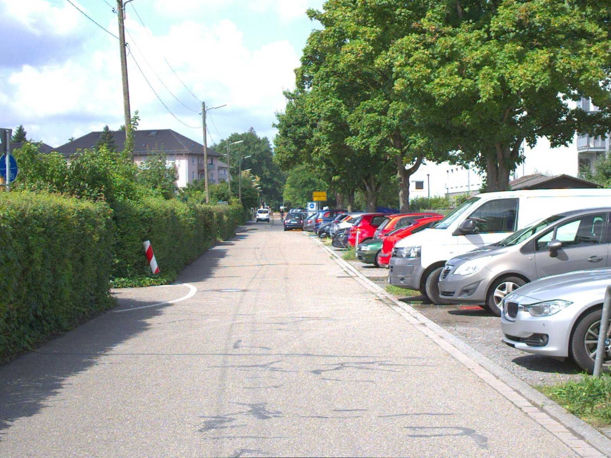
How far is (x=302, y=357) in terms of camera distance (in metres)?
14.0

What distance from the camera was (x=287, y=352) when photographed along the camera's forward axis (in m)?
14.4

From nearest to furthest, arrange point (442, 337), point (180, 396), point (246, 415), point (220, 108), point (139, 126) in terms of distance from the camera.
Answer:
1. point (246, 415)
2. point (180, 396)
3. point (442, 337)
4. point (139, 126)
5. point (220, 108)

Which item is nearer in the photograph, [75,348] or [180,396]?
[180,396]

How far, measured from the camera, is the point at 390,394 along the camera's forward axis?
11108 millimetres

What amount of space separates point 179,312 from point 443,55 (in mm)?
6714

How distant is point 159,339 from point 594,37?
12.4 meters

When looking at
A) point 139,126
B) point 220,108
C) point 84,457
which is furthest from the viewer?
point 220,108

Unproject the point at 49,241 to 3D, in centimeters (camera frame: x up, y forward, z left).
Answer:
(-14, 1470, 288)

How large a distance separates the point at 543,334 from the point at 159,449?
4993 millimetres

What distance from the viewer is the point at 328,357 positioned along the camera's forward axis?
554 inches

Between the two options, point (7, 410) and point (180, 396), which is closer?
point (7, 410)

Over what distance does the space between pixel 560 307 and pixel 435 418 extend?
9.90 feet

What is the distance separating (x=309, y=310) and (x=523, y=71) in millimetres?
5468

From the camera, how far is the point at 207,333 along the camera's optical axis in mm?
16700

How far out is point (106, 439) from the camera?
8.81m

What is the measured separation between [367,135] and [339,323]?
884 inches

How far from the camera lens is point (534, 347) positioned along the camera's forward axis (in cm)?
1255

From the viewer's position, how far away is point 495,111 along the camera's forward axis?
76.4 ft

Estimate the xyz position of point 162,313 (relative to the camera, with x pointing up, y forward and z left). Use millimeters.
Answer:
(-1302, 20157, 2204)

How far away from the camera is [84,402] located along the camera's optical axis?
1054 cm

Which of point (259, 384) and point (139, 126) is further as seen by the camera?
point (139, 126)

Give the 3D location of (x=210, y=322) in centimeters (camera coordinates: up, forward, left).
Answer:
(-132, 1864, 136)
